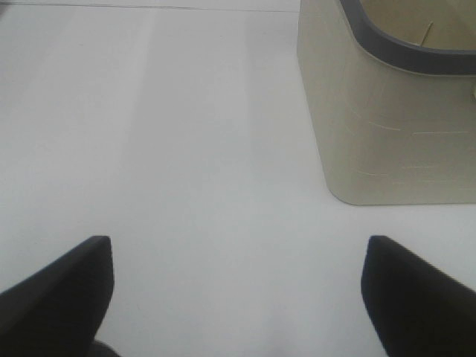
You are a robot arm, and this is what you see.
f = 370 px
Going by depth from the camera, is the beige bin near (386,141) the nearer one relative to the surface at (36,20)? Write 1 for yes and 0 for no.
1
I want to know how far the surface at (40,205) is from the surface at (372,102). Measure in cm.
about 35.9 cm
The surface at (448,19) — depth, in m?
about 0.522 m
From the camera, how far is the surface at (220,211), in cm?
about 40.8 cm
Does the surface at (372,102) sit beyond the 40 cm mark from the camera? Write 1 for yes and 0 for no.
0
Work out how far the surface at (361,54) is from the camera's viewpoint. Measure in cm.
about 28.0 cm
